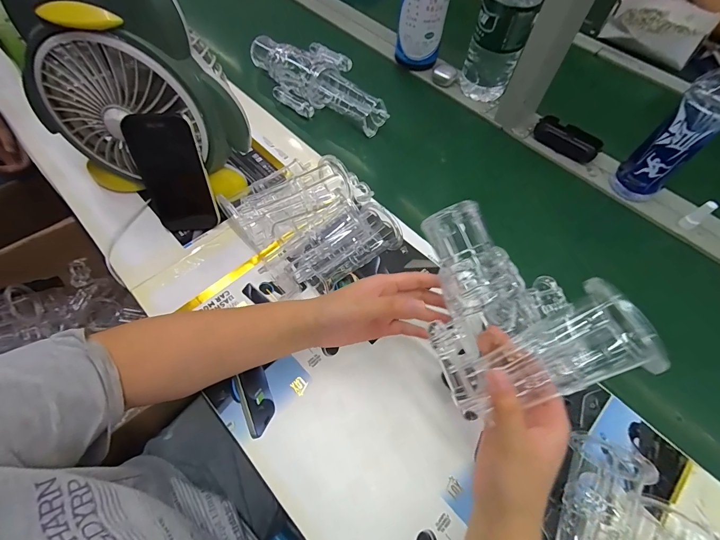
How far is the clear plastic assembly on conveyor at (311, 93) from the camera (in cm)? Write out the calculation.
Edge pixels: (250, 49), (390, 116)
True span ≈ 28.4 cm
Span in the image = √((390 - 250)² + (116 - 49)²) = 155 px
Focal length ≈ 350 px
Depth = focal length × true span / span in the image = 350 × 28.4 / 155 = 64.1 cm
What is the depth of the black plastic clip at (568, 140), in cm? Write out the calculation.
Edge pixels: (536, 124), (597, 155)
True span ≈ 12.0 cm
Span in the image = √((597 - 536)² + (155 - 124)²) = 68 px
Depth = focal length × true span / span in the image = 350 × 12.0 / 68 = 61.8 cm
